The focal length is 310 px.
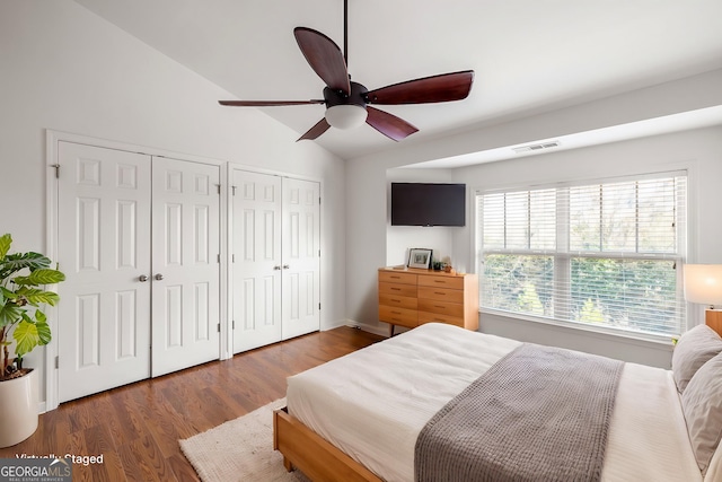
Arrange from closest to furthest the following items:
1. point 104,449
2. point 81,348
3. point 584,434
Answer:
point 584,434, point 104,449, point 81,348

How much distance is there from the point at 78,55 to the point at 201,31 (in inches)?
39.6

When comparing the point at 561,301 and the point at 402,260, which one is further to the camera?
the point at 402,260

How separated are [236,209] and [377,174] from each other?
192 cm

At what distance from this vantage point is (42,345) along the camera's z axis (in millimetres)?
2279

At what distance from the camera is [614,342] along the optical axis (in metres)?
3.04

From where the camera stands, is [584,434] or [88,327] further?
[88,327]

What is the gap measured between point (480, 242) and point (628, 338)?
1725 millimetres

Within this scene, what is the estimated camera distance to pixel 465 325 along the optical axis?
355cm

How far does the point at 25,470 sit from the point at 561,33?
4.17m

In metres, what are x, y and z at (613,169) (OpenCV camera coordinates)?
(2.45, -0.69, 3.04)

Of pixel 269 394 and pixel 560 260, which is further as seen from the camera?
pixel 560 260

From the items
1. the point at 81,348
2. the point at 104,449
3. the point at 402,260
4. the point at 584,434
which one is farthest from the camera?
the point at 402,260

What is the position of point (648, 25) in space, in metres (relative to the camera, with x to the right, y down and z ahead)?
(1.74, -1.31, 1.90)

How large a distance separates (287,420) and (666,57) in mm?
3349

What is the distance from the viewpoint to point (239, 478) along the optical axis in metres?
1.75

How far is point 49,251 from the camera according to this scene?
2.45m

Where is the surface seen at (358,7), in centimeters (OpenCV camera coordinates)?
(-2, -159, 212)

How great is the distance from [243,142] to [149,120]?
91 centimetres

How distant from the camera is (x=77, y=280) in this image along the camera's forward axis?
2.59 m

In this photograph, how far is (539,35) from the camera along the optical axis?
2.08 meters

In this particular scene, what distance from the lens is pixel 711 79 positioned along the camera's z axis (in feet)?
7.11

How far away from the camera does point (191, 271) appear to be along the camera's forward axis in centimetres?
323
